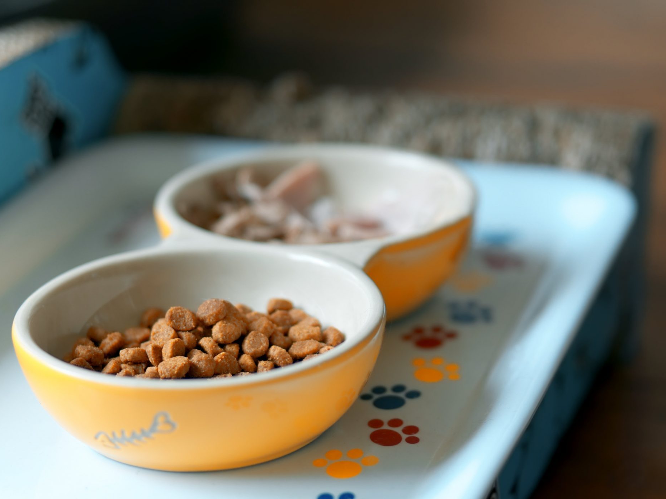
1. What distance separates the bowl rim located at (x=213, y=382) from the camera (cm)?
46.3
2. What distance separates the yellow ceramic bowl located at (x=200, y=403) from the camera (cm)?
46.2
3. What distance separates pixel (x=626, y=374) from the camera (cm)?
67.4
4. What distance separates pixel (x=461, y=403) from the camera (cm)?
52.9
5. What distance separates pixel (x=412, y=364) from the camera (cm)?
56.0
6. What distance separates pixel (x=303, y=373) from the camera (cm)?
47.1
